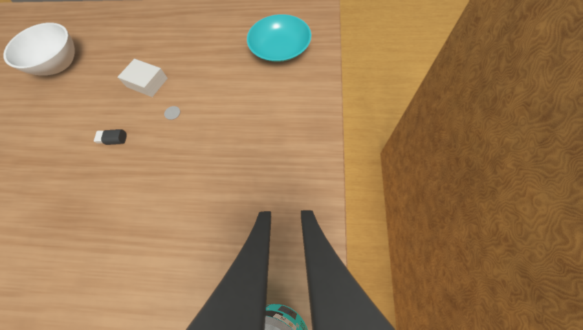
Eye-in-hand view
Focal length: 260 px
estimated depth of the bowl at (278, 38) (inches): 17.6
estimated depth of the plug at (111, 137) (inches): 14.5
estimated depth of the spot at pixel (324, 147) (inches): 14.2
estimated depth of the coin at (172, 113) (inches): 15.6
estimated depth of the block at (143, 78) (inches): 15.7
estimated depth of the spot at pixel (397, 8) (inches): 57.1
